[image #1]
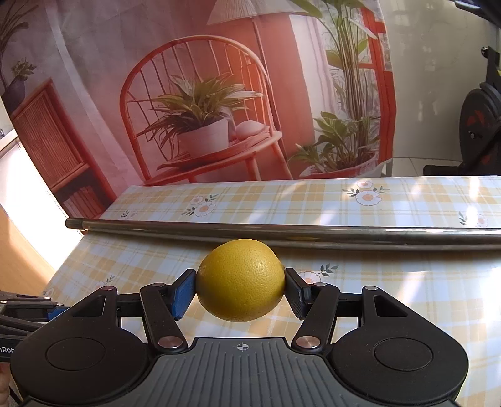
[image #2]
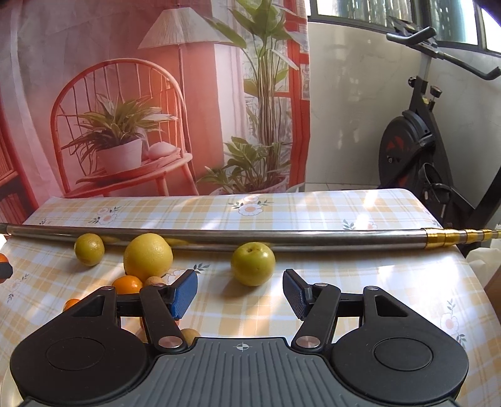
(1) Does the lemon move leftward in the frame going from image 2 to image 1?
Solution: no
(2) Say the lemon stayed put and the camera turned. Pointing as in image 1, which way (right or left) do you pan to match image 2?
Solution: right
